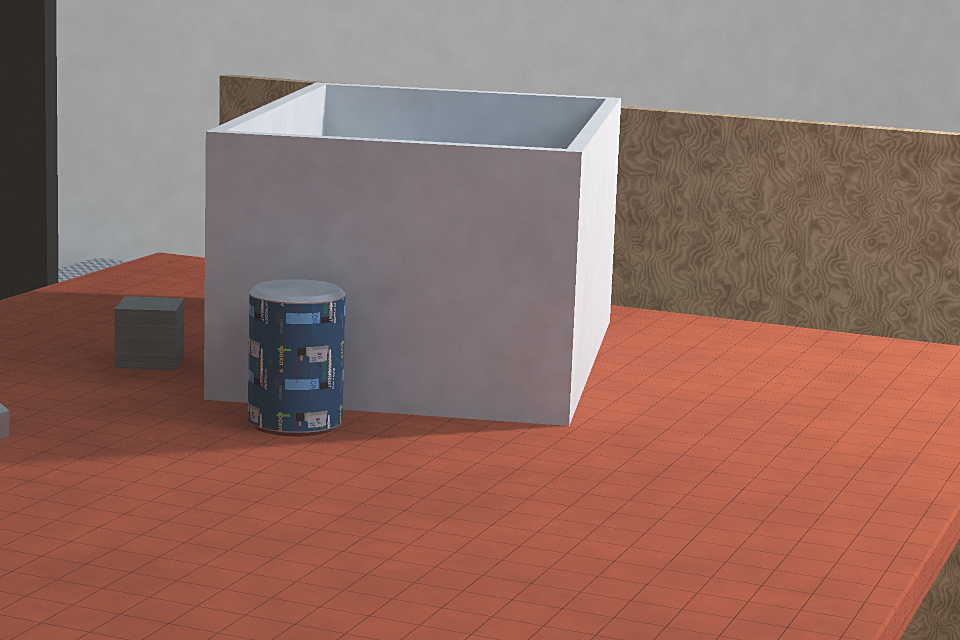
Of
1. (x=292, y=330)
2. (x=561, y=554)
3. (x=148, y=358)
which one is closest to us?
(x=561, y=554)

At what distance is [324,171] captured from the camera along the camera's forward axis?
5.380ft

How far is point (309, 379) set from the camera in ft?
5.20

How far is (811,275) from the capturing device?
2192 mm

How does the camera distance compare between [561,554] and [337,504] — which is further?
[337,504]

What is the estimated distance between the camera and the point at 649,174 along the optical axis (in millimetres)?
2239

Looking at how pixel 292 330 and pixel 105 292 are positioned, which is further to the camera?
pixel 105 292

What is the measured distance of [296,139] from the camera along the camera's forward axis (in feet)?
5.37

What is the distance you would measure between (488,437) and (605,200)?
0.35 meters

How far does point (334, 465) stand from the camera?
1524mm

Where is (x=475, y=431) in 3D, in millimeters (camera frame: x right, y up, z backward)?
(-4, -88, -1629)

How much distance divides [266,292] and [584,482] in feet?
0.94

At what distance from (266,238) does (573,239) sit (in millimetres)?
246

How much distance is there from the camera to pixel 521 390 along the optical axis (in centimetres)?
165.4

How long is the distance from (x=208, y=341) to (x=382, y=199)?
18.8 cm

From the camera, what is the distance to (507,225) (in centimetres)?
162.8

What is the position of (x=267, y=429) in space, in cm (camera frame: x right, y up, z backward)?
(-16.4, -8.4, -159.6)
